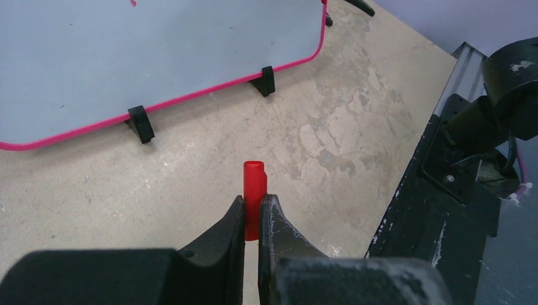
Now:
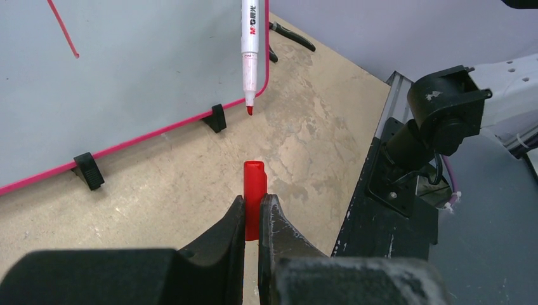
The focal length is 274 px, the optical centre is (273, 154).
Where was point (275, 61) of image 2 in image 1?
[329, 24]
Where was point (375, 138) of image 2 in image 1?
[434, 115]
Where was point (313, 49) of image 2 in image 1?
[371, 14]
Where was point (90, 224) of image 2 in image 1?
[140, 176]
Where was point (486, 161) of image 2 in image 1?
out of view
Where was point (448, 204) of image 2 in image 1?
[513, 195]
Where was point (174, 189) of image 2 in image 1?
[219, 150]
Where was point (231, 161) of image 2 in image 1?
[278, 126]
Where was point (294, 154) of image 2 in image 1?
[344, 125]
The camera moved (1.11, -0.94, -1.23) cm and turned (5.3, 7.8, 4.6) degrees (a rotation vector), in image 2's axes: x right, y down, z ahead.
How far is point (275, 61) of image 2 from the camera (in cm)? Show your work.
Match in image 1: (329, 24)
Lens distortion: small
With the camera's turn undone = (329, 24) rotated by (-5.3, -7.8, -4.6) degrees = (281, 53)
Disparity in y = 53 - 61 = -8 px, too small to triangulate
Depth ≈ 49.6 cm
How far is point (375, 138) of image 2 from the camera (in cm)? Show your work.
Match in image 1: (434, 115)
Lens distortion: small
With the camera's turn undone = (434, 115) rotated by (-5.3, -7.8, -4.6) degrees = (384, 132)
Disparity in x = 384 - 375 = 9 px, too small to triangulate
Depth ≈ 45.9 cm
